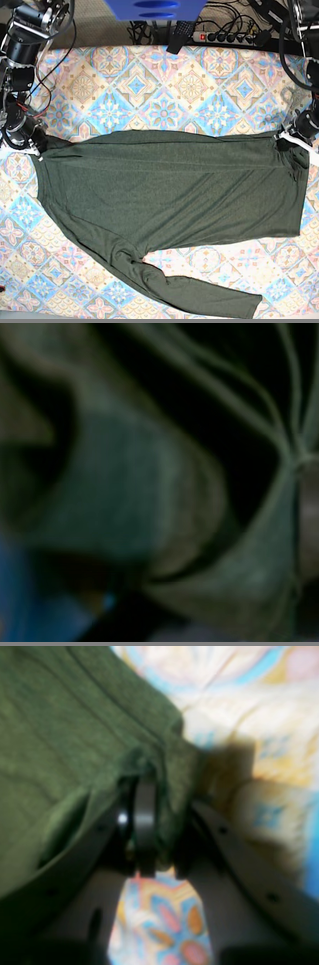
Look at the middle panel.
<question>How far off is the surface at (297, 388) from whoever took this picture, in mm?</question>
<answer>approx. 109 millimetres</answer>
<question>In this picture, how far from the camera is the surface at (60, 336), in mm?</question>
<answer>approx. 111 millimetres</answer>
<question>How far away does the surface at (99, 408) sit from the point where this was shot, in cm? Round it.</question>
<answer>approx. 11 centimetres</answer>
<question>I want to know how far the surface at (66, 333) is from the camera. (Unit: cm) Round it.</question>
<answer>approx. 11 centimetres</answer>
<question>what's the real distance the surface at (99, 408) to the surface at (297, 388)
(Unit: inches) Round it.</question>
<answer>approx. 2 inches</answer>
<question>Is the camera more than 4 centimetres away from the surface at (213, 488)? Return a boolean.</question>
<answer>true</answer>
